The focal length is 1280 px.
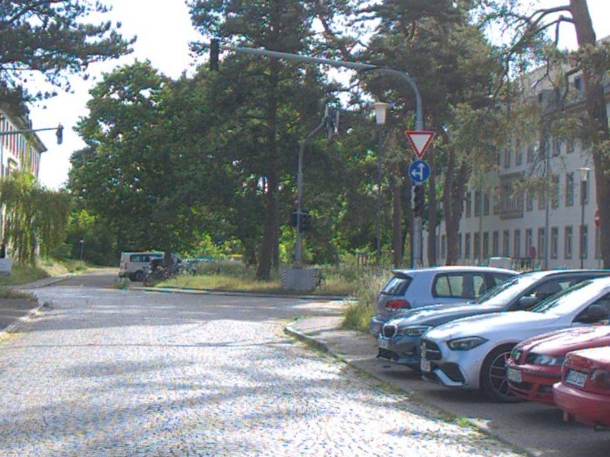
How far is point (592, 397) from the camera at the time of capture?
11201mm

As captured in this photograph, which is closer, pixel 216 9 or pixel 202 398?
pixel 202 398

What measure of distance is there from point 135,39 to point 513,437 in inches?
1119

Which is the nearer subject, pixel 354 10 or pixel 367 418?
pixel 367 418

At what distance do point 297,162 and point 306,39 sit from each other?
17.8 feet

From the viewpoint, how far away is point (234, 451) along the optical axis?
409 inches

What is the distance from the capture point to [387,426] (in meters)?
12.6

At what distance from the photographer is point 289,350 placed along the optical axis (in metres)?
23.4

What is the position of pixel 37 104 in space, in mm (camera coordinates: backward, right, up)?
(-36712, -7764, 3457)

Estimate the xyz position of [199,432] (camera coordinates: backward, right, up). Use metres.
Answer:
(-11.26, -0.93, -1.73)

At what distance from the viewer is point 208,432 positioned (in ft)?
37.0

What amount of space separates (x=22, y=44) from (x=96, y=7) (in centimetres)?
649

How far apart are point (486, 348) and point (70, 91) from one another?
2592 cm

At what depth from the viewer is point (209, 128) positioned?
6155 centimetres

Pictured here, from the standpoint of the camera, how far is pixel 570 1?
39.9 m

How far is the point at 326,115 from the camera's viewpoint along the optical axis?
52.0 meters

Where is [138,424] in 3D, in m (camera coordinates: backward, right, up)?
(-11.64, -1.52, -1.72)

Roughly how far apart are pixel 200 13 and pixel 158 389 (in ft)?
167

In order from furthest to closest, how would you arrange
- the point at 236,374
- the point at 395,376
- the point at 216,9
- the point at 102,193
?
the point at 102,193
the point at 216,9
the point at 395,376
the point at 236,374

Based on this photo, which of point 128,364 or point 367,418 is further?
point 128,364

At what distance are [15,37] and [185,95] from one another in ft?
97.2

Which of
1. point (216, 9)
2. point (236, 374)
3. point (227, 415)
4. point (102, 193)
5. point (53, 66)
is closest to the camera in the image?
point (227, 415)

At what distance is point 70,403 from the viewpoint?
13.3 m
